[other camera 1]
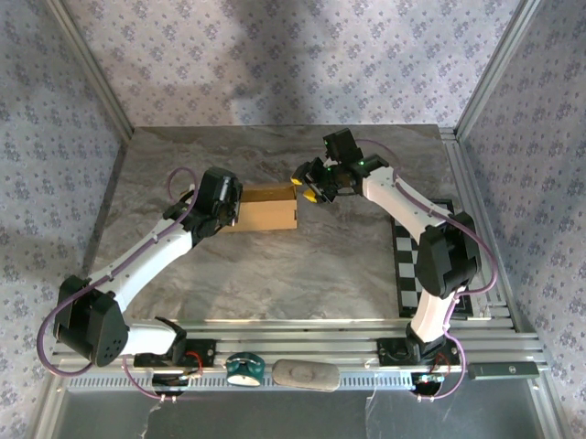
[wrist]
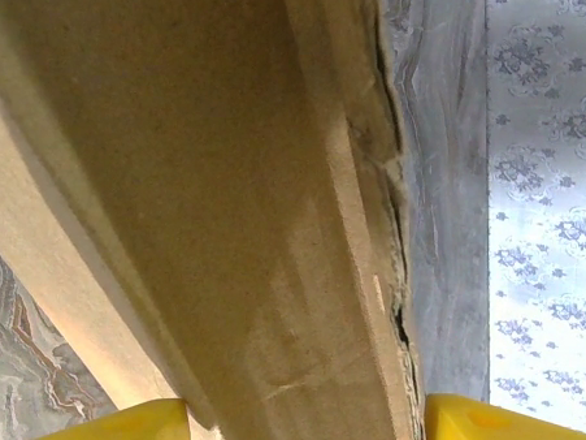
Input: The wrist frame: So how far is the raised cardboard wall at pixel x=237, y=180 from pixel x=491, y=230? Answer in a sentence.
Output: The distance separating the raised cardboard wall at pixel x=237, y=180 and pixel x=491, y=230 is roughly 56.8 centimeters.
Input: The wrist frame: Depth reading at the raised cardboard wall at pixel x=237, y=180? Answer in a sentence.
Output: Seen from the camera, the raised cardboard wall at pixel x=237, y=180 lies at a depth of 7.3 centimeters.
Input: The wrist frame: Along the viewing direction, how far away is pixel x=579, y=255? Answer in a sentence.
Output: Measured from the camera, pixel x=579, y=255 is 52.9 centimeters away.
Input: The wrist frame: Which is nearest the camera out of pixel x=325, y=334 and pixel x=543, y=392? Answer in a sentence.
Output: Between pixel x=325, y=334 and pixel x=543, y=392, the lens is nearest to pixel x=325, y=334.
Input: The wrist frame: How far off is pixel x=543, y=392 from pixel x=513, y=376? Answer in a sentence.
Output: Between pixel x=513, y=376 and pixel x=543, y=392, the distance is 4.1 centimeters.
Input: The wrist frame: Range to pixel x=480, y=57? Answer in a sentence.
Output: The range from the camera to pixel x=480, y=57 is 47.3 centimeters.
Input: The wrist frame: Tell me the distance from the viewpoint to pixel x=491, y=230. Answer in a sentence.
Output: From the lens, pixel x=491, y=230 is about 58.9 centimeters away.
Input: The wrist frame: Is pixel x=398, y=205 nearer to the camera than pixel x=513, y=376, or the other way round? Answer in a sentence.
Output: Comparing pixel x=513, y=376 and pixel x=398, y=205, the smaller distance from the camera belongs to pixel x=398, y=205.
